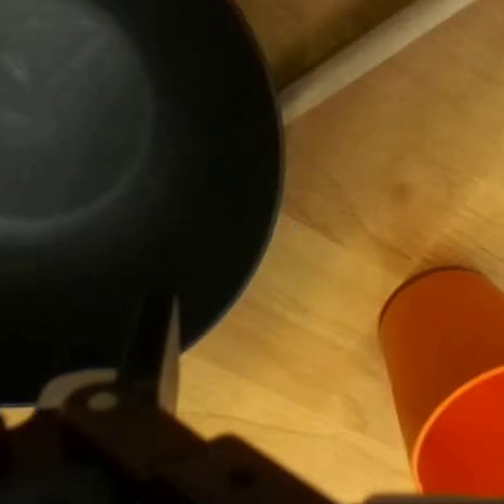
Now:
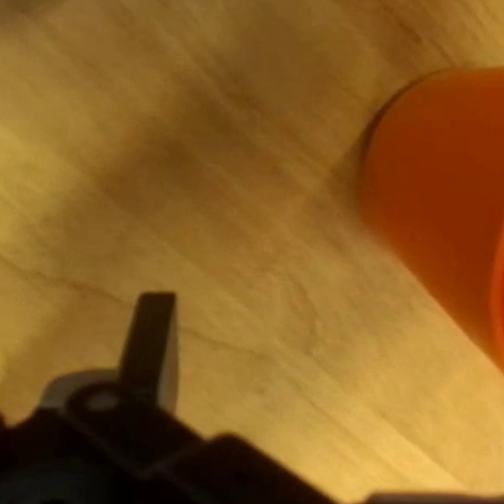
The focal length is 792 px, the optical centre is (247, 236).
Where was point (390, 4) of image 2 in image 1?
[385, 242]
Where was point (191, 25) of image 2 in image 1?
[260, 279]
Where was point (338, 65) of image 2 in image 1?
[356, 281]
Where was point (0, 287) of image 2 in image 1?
hidden
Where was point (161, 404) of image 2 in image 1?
on the gripper
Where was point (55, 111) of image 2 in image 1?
hidden
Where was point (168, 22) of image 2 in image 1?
hidden
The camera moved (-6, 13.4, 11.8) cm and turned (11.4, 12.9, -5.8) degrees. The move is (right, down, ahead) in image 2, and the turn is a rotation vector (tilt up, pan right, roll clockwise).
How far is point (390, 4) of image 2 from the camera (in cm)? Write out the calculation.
Match in image 1: (385, 242)
Lens distortion: small
With the camera's turn undone = (385, 242) rotated by (-11.4, -12.9, 5.8) degrees = (197, 406)
Disparity in y = 406 − 4 = 402 px
Pixels from centre = 406 − 236 = 170 px
Depth = (focal length × move down − pixels from centre × move ahead) / disparity = (792 × 13.4 − 170 × 11.8) / 402 = (10612.8 − 2006) / 402 = 8606.8 / 402 = 21.4 cm
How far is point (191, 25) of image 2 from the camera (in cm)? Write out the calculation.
Match in image 1: (260, 279)
Lens distortion: small
With the camera's turn undone = (260, 279) rotated by (-11.4, -12.9, 5.8) degrees = (63, 436)
Disparity in y = 436 − 25 = 411 px
Pixels from centre = 436 − 236 = 200 px
Depth = (focal length × move down − pixels from centre × move ahead) / disparity = (792 × 13.4 − 200 × 11.8) / 411 = (10612.8 − 2360) / 411 = 8252.8 / 411 = 20.1 cm
